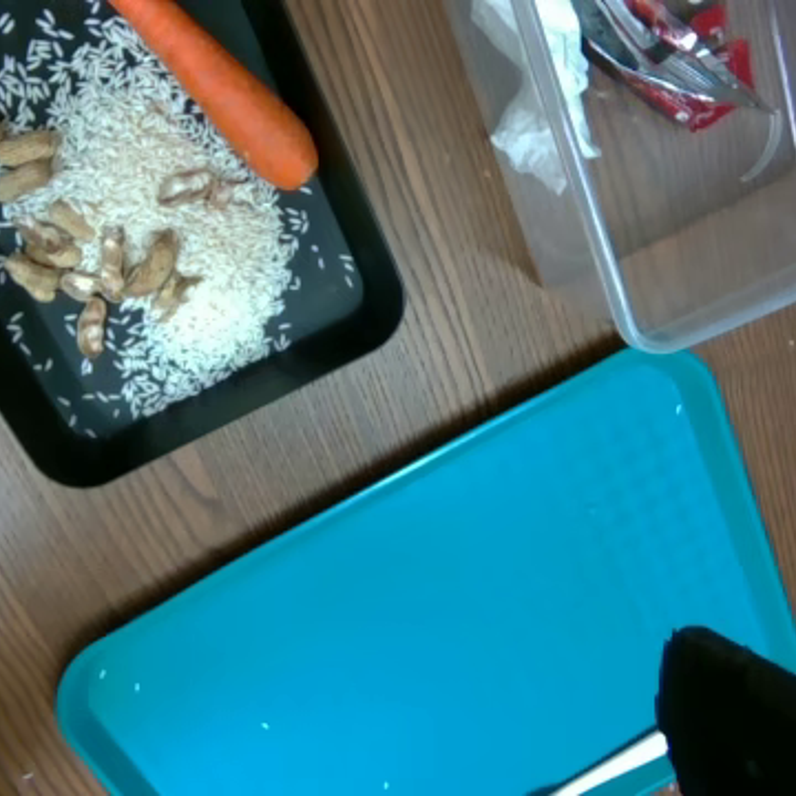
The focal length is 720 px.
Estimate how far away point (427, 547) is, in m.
0.412
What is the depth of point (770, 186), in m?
0.386
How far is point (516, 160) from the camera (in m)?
0.346
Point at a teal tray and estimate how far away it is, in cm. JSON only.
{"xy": [414, 653], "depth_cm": 43.2}
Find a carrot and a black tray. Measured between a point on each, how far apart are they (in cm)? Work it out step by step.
Carrot: pixel (253, 118), depth ~ 30.9 cm
Black tray: pixel (89, 443), depth ~ 36.0 cm
Offset across the image ~ 16.7 cm
Depth offset = 36.0 - 30.9 = 5.1 cm
Distance = sqrt(offset across the image**2 + depth offset**2) = sqrt(16.7**2 + 5.1**2) = 17.5 cm
